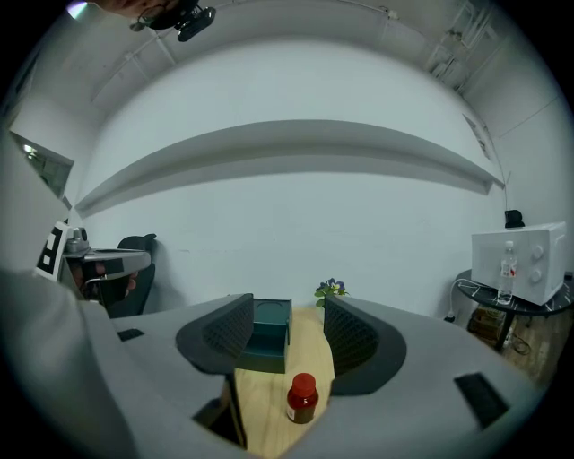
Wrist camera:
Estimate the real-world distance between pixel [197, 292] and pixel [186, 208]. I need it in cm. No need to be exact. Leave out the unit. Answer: 43
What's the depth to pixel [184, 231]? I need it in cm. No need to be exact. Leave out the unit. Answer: 59
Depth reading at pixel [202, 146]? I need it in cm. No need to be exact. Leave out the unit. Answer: 53
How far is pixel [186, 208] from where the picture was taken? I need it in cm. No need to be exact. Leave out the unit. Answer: 60
